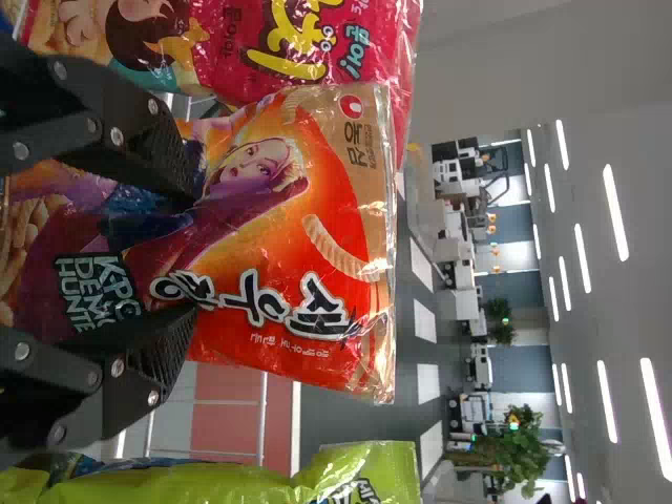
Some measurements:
<question>What is the depth separation between pixel <147, 475> and pixel <424, 414>, the farther of the two?</question>
<answer>Around 521.0cm, I think.</answer>
<question>what is distance between pixel <387, 476> and the orange bag seen at <315, 226></question>
<answer>Roughly 13.2cm.</answer>
<question>Check whether pixel <433, 422> lies at a greater depth than the orange bag seen at <315, 226>.</question>
<answer>yes</answer>
<question>What's the camera's distance to pixel <387, 476>?</question>
<answer>The depth is 20.4cm.</answer>
<question>In this picture, how far from the camera is pixel <256, 474>?</question>
<answer>18.9cm or so.</answer>
<question>Could you check if pixel <101, 284> is closer to the camera than 40cm?</question>
<answer>yes</answer>
<question>how far away is pixel <185, 207> from the camera in this shot</question>
<answer>It's 17.2cm away.</answer>
